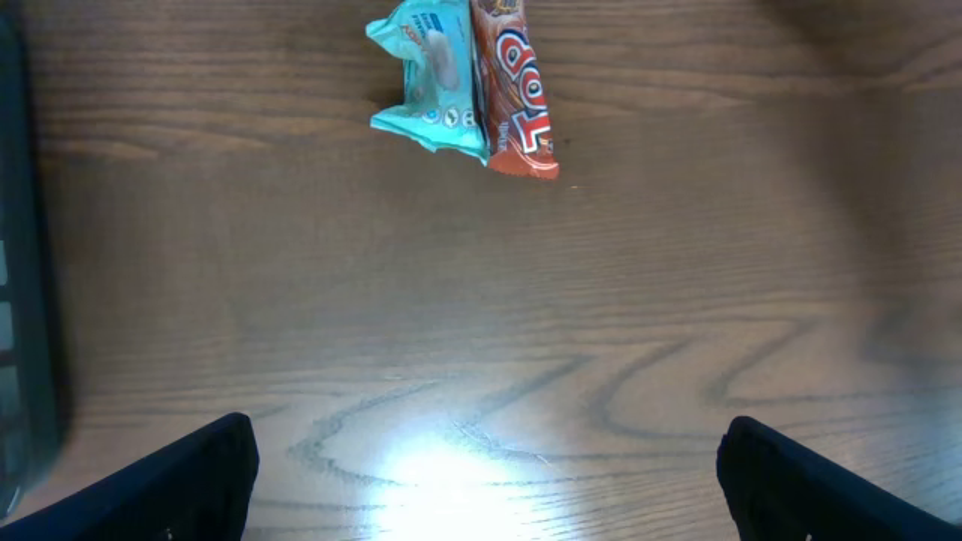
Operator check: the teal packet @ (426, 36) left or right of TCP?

left

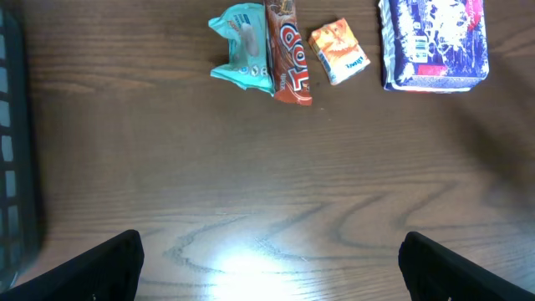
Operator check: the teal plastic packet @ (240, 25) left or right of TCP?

left

